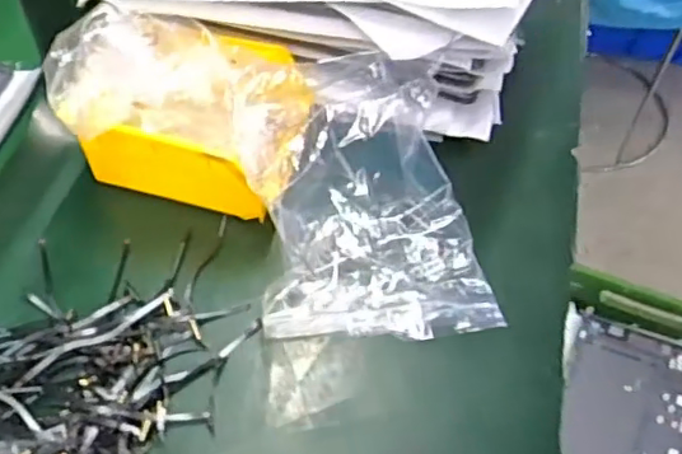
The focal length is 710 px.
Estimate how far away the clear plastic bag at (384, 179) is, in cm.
44.1
